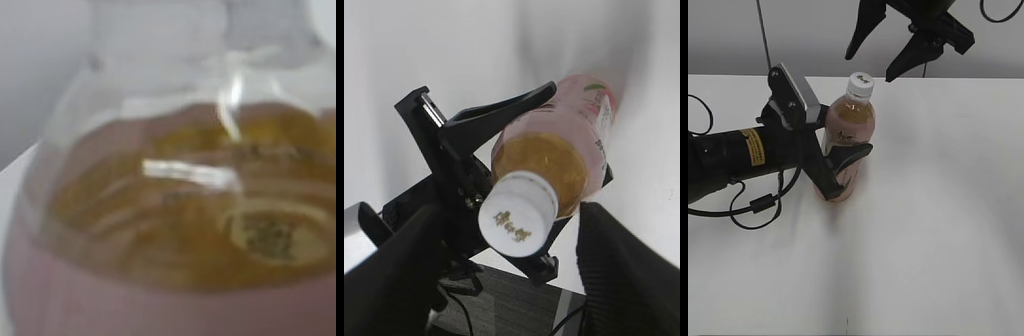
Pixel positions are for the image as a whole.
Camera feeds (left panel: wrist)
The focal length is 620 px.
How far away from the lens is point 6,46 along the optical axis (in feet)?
1.782

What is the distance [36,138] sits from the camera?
58.3cm

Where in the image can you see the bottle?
(234, 315)

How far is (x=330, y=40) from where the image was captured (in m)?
0.488

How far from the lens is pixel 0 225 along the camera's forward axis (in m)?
0.418
